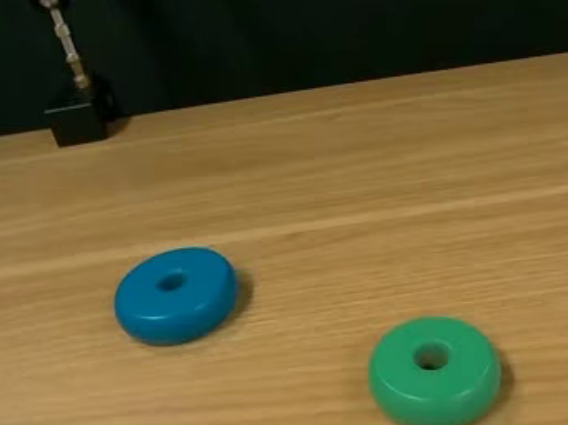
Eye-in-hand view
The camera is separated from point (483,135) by 47.9 centimetres.
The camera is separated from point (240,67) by 73.5 centimetres.
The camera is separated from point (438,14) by 67.0 centimetres.
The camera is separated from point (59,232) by 47.4 centimetres.
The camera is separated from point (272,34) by 71.1 centimetres.
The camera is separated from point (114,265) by 42.4 centimetres.
